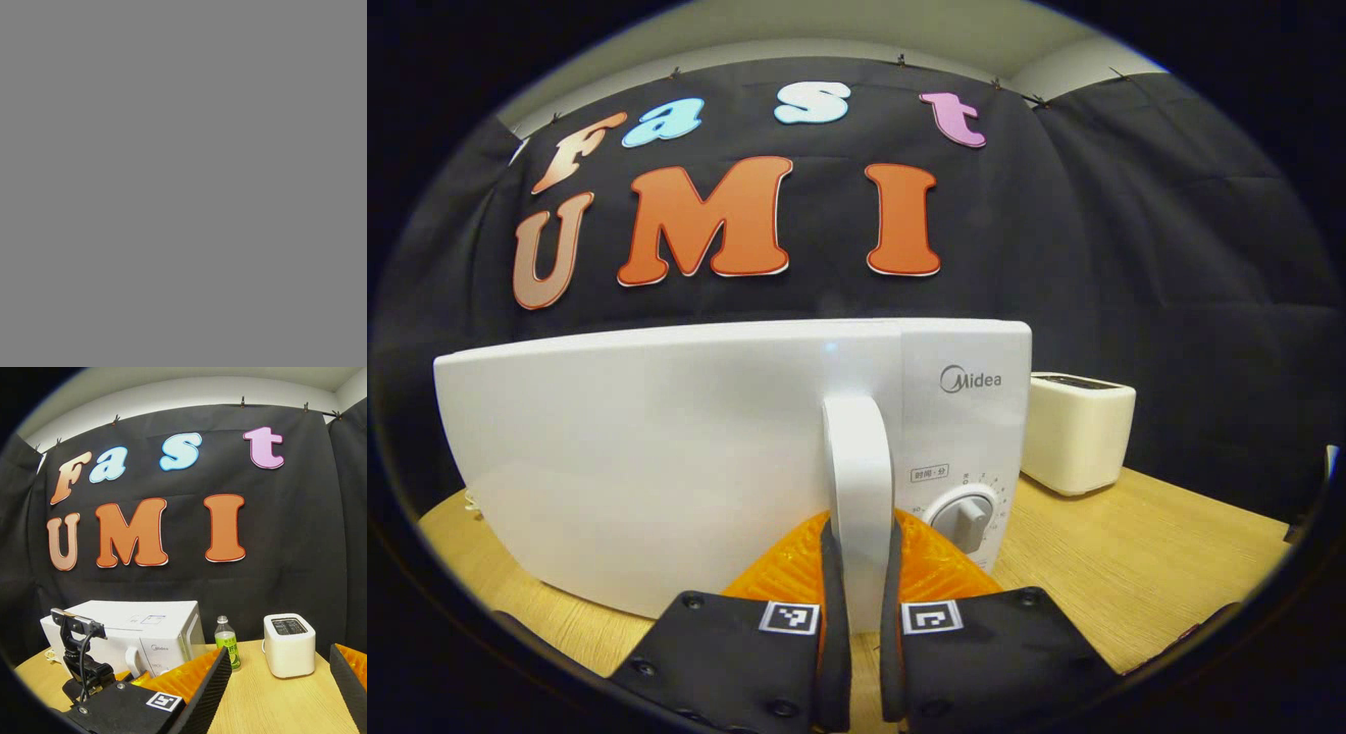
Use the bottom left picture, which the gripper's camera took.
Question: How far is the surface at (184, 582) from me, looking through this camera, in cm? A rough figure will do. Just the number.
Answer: 83

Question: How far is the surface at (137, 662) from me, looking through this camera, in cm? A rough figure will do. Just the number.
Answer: 34

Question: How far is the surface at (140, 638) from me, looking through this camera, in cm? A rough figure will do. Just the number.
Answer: 36

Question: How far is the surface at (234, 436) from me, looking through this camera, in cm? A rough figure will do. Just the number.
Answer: 84

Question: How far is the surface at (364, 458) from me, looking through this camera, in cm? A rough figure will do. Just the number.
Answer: 58

